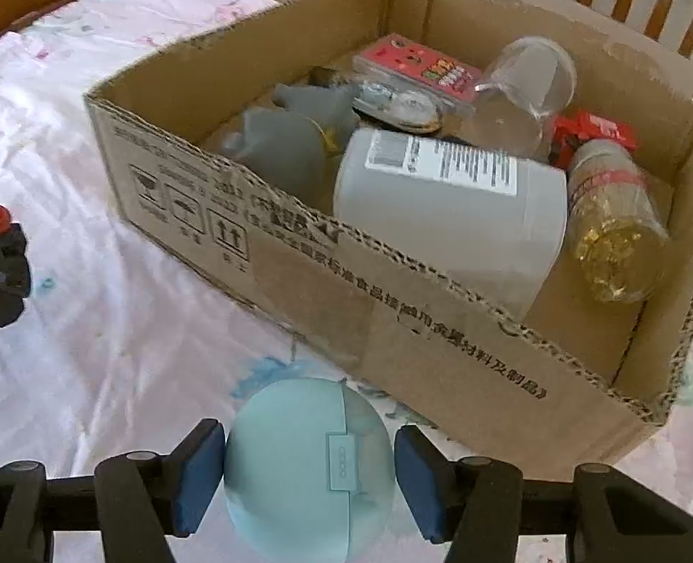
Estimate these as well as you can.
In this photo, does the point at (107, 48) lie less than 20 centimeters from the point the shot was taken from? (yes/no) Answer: no
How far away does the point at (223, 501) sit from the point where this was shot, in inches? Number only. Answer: 7.3
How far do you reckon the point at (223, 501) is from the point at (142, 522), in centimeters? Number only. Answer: 12.6
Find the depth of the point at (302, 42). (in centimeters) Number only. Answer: 31.1
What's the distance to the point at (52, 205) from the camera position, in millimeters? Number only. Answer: 265
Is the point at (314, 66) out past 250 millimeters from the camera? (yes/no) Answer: yes
